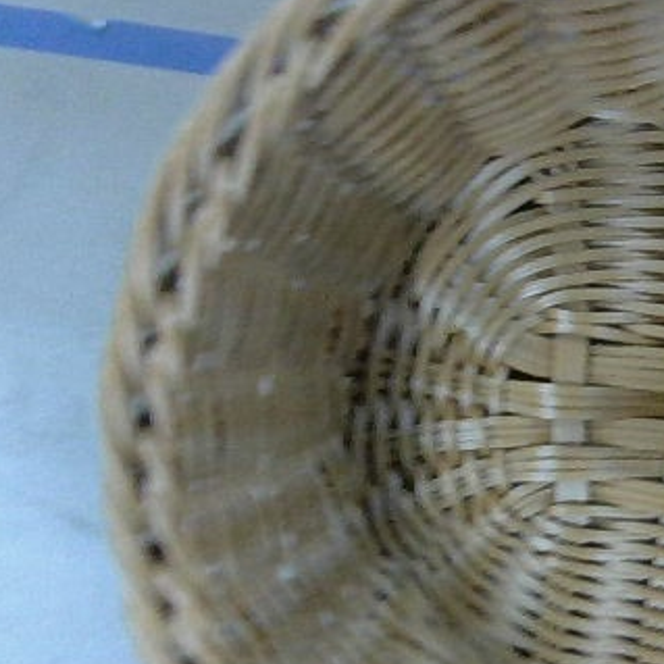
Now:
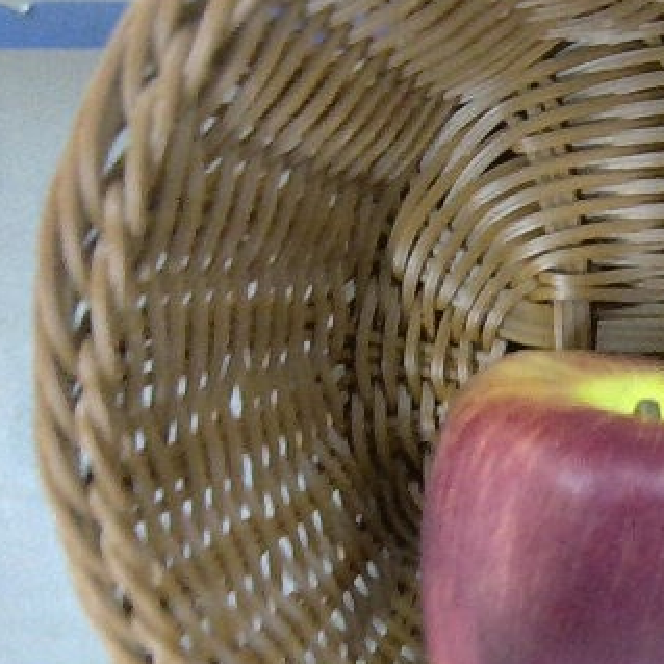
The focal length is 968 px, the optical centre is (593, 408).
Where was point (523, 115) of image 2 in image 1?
[546, 172]
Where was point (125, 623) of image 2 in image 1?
[151, 573]
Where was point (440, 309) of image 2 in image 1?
[451, 333]
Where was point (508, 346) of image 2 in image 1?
[511, 373]
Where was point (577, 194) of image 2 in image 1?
[586, 244]
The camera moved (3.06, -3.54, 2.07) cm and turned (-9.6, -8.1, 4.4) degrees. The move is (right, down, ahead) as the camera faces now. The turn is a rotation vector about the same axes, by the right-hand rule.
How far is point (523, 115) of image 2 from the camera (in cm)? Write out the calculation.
Match in image 1: (546, 172)
Lens distortion: small
Without the rotation = (546, 172) rotated by (9.6, 8.1, -4.4) degrees = (659, -10)
Disparity in x = 659 − 523 = 136 px
Pixels from centre = 659 − 593 = 66 px
Depth = (focal length × move right − pixels from centre × move ahead) ÷ disparity = (968 × 3.06 − 66 × 2.07) ÷ 136 = (2962.08 − 136.62) ÷ 136 = 2825.46 ÷ 136 = 20.8 cm
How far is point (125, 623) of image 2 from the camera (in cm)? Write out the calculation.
Match in image 1: (151, 573)
Lens distortion: small
Without the rotation = (151, 573) rotated by (9.6, 8.1, -4.4) degrees = (320, 431)
Disparity in x = 320 − 125 = 195 px
Pixels from centre = 320 − 593 = -273 px
Depth = (focal length × move right − pixels from centre × move ahead) ÷ disparity = (968 × 3.06 − (-273) × 2.07) ÷ 195 = (2962.08 − (-565.11)) ÷ 195 = 3527.19 ÷ 195 = 18.1 cm
